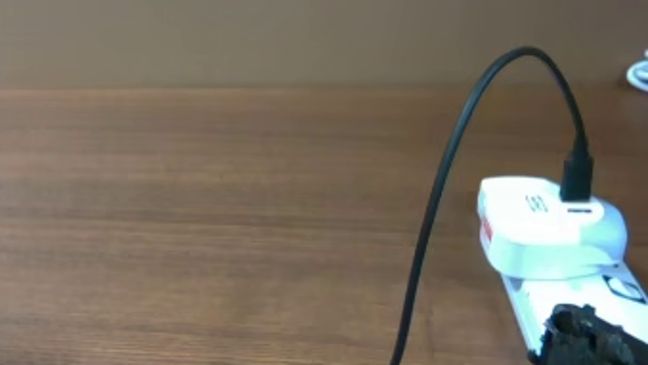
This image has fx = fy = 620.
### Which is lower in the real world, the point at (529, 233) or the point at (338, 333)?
point at (338, 333)

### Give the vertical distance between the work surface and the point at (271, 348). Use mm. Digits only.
0

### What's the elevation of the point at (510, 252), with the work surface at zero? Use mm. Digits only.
40

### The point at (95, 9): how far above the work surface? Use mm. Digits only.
86

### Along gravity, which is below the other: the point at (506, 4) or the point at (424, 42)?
point at (424, 42)

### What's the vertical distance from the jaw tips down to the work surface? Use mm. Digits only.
187

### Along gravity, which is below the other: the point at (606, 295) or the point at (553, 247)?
point at (606, 295)

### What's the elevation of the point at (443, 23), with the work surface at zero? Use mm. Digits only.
64

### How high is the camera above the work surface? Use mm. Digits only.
259

